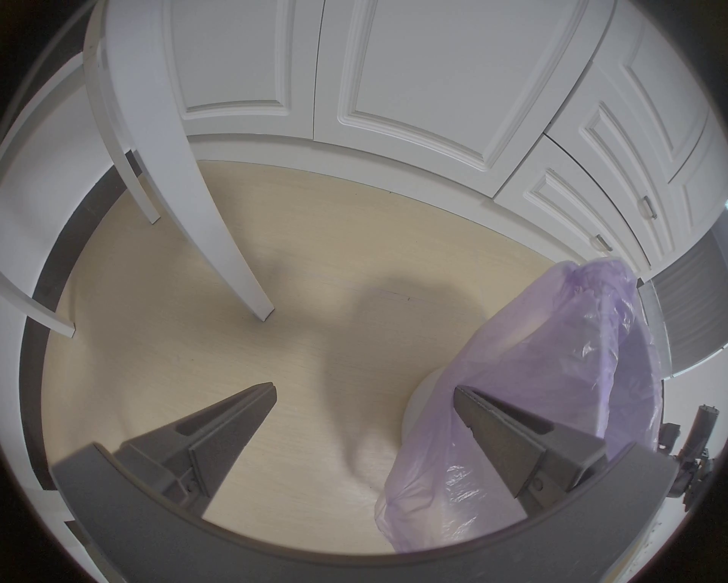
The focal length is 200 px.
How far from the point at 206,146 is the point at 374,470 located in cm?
76.1

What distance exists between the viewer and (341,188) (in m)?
0.408

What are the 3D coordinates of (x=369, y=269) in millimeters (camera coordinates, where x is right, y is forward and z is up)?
(10, 331, 38)

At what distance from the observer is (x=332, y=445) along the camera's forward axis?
0.691 feet

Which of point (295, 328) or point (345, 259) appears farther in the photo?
point (345, 259)

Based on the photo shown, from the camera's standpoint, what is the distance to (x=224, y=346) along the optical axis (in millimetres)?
236

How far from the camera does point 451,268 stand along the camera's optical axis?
0.368 metres

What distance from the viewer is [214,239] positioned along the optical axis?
0.383 feet

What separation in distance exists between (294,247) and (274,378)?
21.0 centimetres

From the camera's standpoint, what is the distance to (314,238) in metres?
0.338

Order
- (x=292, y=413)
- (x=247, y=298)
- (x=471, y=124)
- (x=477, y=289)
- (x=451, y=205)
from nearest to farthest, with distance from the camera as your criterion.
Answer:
(x=247, y=298) → (x=292, y=413) → (x=471, y=124) → (x=477, y=289) → (x=451, y=205)

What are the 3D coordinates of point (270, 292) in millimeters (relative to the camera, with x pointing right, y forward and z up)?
(-142, 282, 0)

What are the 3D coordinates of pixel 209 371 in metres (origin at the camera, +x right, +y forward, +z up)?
(-0.214, 0.216, -0.110)

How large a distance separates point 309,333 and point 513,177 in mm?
485

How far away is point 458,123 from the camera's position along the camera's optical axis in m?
0.256

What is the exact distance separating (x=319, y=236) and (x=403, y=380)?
276 mm

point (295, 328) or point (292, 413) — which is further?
point (295, 328)

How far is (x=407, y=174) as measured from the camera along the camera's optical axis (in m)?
0.380

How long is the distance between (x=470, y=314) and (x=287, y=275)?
0.325m

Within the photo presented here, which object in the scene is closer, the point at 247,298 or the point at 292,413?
the point at 247,298

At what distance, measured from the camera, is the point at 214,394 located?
8.08 inches

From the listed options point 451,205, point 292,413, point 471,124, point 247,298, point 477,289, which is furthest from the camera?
point 451,205

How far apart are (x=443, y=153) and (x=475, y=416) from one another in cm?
41.4
